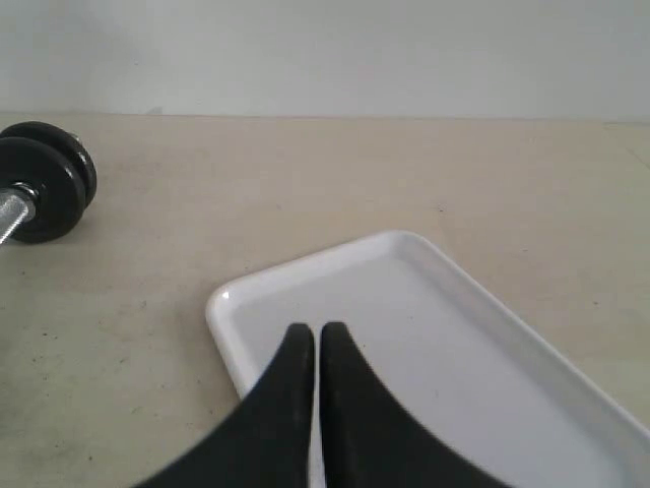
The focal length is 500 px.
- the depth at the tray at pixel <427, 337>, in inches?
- Roughly 14.0 inches.
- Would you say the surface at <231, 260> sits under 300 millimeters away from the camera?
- No.
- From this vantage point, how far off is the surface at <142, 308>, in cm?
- Roughly 37.5 centimeters from the viewpoint.
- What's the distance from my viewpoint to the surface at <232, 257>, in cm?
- 42.5 centimeters, roughly.
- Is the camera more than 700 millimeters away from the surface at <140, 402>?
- No.
